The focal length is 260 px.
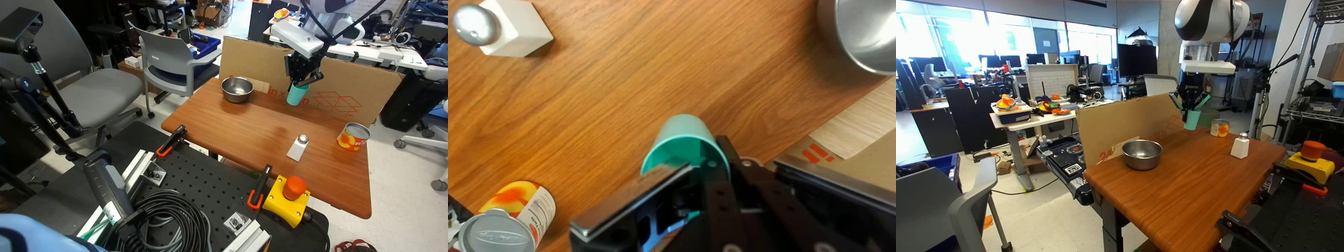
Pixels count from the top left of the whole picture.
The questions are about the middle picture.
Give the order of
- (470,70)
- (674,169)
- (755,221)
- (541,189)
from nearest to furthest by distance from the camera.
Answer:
(755,221), (674,169), (470,70), (541,189)

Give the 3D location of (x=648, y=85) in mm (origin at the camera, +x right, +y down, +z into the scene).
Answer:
(-24, -40, 247)

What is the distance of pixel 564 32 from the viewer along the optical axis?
0.229 meters

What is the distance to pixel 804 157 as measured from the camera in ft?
0.929

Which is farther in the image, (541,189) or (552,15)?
(541,189)

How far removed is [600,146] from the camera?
0.862 ft

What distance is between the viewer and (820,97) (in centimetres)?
26.0

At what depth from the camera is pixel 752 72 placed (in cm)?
24.9

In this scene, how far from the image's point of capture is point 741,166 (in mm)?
128

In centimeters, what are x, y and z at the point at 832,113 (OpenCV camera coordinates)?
(16.6, -1.4, 26.7)

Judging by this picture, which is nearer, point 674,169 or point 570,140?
point 674,169

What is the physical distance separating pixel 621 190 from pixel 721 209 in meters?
0.041

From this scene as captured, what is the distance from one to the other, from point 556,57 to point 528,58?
25 millimetres

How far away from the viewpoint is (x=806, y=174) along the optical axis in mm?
114

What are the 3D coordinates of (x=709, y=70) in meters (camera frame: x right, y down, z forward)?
(0.035, -0.054, 0.246)

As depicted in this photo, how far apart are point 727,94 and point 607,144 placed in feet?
0.429

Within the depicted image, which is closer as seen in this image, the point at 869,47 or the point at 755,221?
the point at 755,221

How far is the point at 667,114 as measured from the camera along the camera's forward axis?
257 millimetres

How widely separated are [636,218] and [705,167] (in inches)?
1.84

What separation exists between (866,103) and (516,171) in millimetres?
369

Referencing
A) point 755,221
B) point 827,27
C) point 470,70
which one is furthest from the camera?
point 470,70

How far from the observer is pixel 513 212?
0.741 ft

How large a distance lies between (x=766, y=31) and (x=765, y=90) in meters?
0.055
